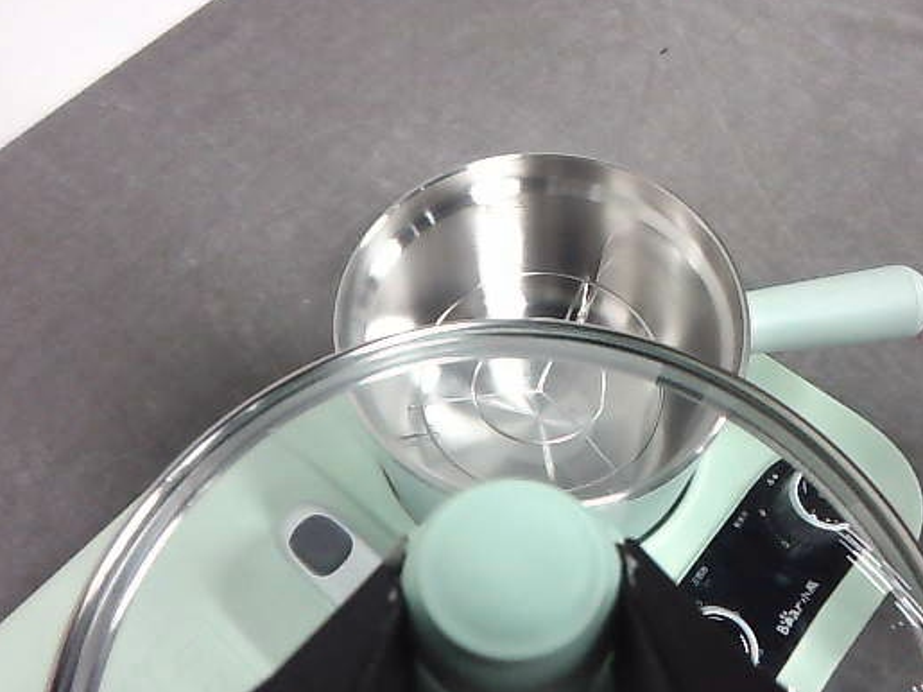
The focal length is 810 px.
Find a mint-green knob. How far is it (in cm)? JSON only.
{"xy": [509, 565], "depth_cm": 10.8}
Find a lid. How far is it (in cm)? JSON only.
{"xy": [258, 533], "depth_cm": 31.9}
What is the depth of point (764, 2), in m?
0.586
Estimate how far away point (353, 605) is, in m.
0.101
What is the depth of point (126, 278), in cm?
48.8
